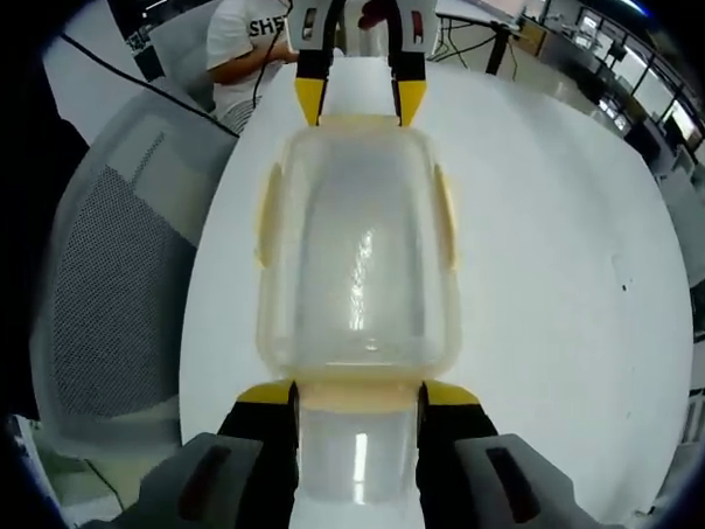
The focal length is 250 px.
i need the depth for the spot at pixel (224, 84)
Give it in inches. Along the camera's viewing axis, the spot at pixel (224, 84) is 20.7 in out.
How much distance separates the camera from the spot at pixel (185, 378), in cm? The distance from the camera to the spot at pixel (185, 378) is 20.0 cm.
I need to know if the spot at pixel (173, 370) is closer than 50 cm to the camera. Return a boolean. true
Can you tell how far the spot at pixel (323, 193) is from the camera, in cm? Seen from the camera, the spot at pixel (323, 193) lies at a depth of 20.6 cm.
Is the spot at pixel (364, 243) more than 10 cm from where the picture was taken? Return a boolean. true
